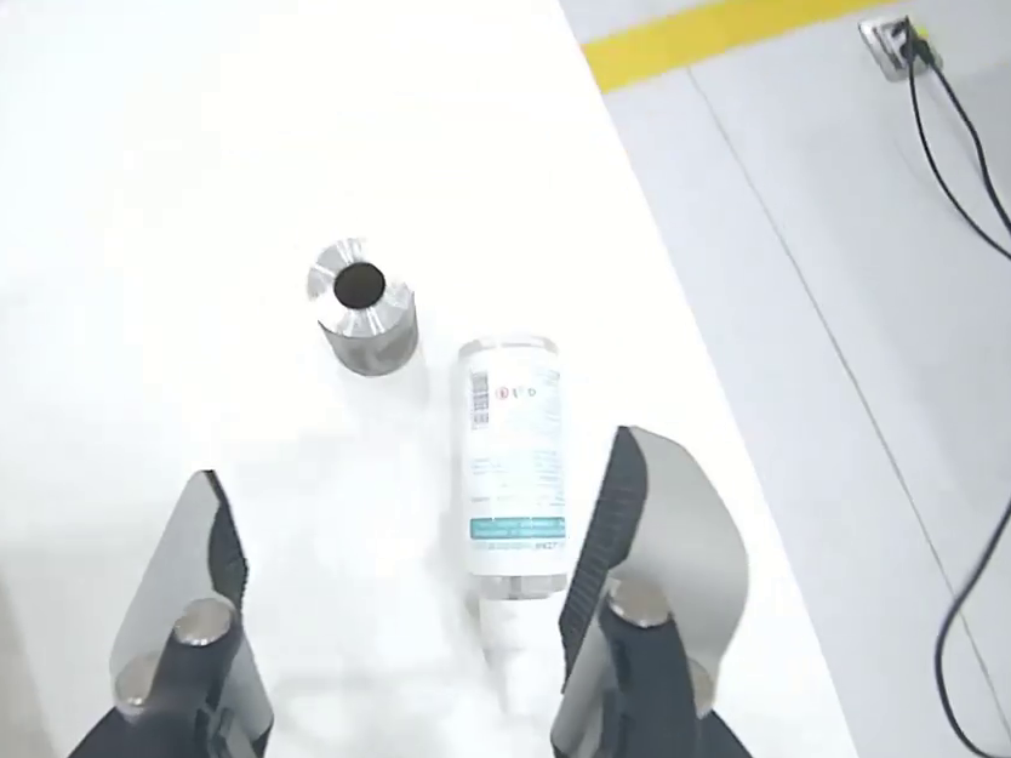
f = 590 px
The estimated width of the white bottle is 36 millimetres.
Tip to tip, the white bottle measures about 110 millimetres.
Seen from the camera, the white bottle lies at a depth of 207 millimetres.
As far as I can tell, the metal cylinder seen at <364, 309> is 204 millimetres from the camera.
From the white bottle seen at <515, 466> to the metal cylinder seen at <364, 309> it is 76 millimetres.
